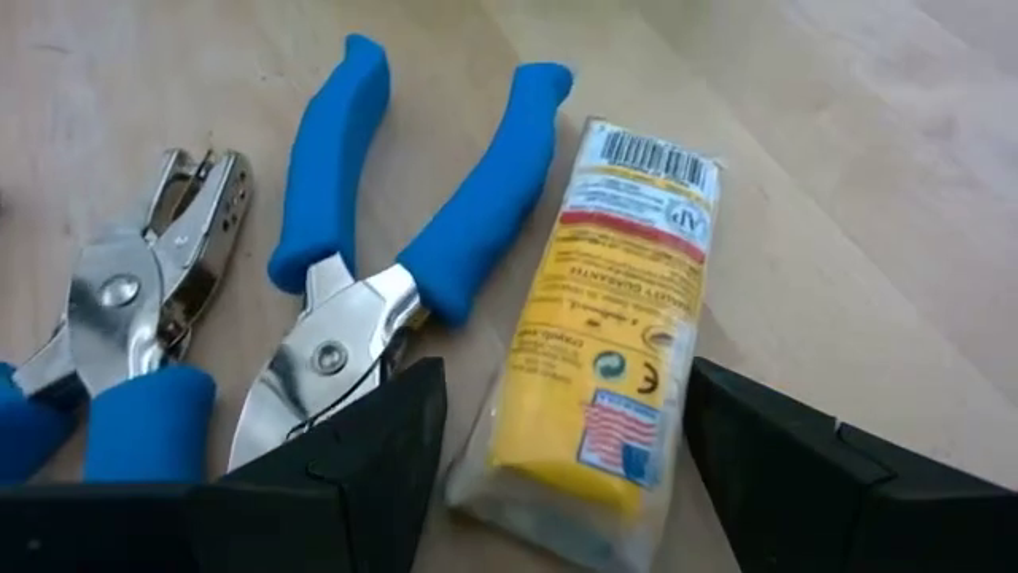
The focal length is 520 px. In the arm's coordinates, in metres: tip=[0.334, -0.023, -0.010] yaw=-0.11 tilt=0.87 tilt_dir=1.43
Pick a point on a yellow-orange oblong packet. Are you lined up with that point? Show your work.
Yellow-orange oblong packet: at (600, 358)
Where the gripper would land, going straight down: (562, 378)
Offset right in the picture ≈ 0.003 m
Offset up in the picture ≈ -0.007 m (measured parallel to the ground, though from here the point appears above the landing spot)
Picture right, in the arm's axes = (cos(yaw), sin(yaw)) = (cos(-0.11), sin(-0.11)) = (0.994, -0.110)
Picture up, in the arm's axes = (-sin(yaw), cos(yaw)) = (0.110, 0.994)
Move = offset right · picture right + offset up · picture up = 0.003 · (0.994, -0.110) + (-0.007) · (0.110, 0.994) = (0.002, -0.007) m
Goal = tip + move = (0.334, -0.023) + (0.002, -0.007) = (0.336, -0.030) m
Length of the move = √(0.002² + (-0.007)²) = 0.007 m
Lined up (within 0.02 m)? 0.007 < 0.02, so yes
